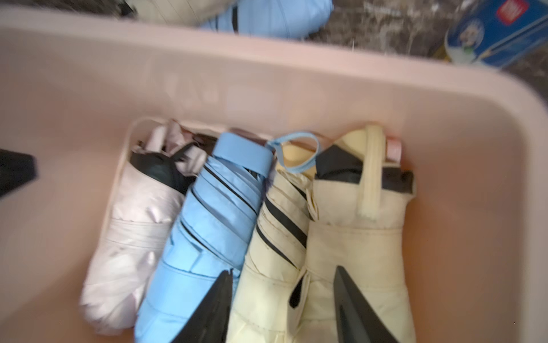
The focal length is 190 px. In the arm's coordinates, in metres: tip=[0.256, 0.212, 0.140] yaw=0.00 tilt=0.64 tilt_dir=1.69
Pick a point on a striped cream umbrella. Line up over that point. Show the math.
Striped cream umbrella: at (278, 226)
Going straight down, the gripper lands at: (284, 259)
Gap right in the picture ≈ -0.004 m
Gap up in the picture ≈ 0.022 m
Picture right, in the arm's axes = (cos(yaw), sin(yaw)) = (cos(0.00), sin(0.00)) = (1.000, 0.000)
Picture up, in the arm's axes = (-sin(yaw), cos(yaw)) = (0.000, 1.000)
Move = gap right × picture right + gap up × picture up = -0.004 × (1.000, 0.000) + 0.022 × (0.000, 1.000) = (-0.004, 0.022) m
Goal = tip + move = (0.256, 0.212) + (-0.004, 0.022) = (0.252, 0.234) m
Distance to move = √((-0.004)² + 0.022²) = 0.022 m
Already lined up (within 0.02 m)? 0.022 ≥ 0.02, so no
